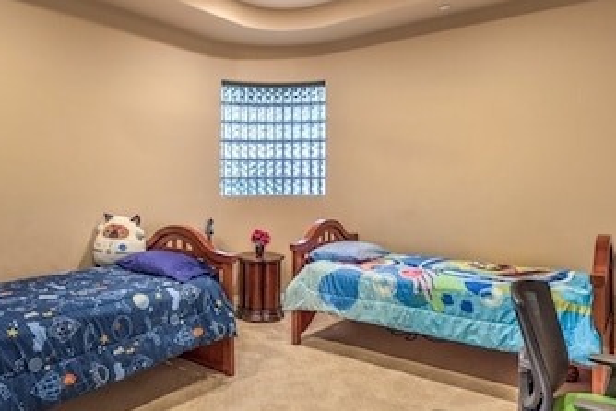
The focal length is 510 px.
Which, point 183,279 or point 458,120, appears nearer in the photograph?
point 183,279

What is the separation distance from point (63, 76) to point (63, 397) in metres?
2.28

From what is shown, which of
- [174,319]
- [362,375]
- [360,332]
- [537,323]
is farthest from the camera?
[360,332]

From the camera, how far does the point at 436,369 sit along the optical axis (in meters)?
3.87

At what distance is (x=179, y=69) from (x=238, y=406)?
297cm

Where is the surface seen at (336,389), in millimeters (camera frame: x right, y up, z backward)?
(147, -1163, -3376)

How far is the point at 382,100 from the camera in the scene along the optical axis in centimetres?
495

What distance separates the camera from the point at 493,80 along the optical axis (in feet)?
14.7

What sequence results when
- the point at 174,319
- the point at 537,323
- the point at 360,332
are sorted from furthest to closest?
the point at 360,332 → the point at 174,319 → the point at 537,323

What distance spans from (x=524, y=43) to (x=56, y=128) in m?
3.65

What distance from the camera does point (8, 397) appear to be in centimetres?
212

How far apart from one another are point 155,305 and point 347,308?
152 cm

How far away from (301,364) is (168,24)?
10.0 feet

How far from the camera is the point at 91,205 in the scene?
3740 millimetres

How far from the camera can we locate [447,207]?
4704 millimetres

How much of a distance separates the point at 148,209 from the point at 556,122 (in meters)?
3.27

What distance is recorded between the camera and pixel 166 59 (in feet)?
14.4

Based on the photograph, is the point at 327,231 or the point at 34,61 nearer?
the point at 34,61

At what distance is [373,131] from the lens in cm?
500

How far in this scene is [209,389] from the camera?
323 centimetres

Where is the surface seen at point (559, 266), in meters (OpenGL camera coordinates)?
(1.82, -0.45, -4.29)

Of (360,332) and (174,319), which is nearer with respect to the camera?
(174,319)

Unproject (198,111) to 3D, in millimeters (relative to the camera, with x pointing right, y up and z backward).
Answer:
(-1070, 901, -4773)
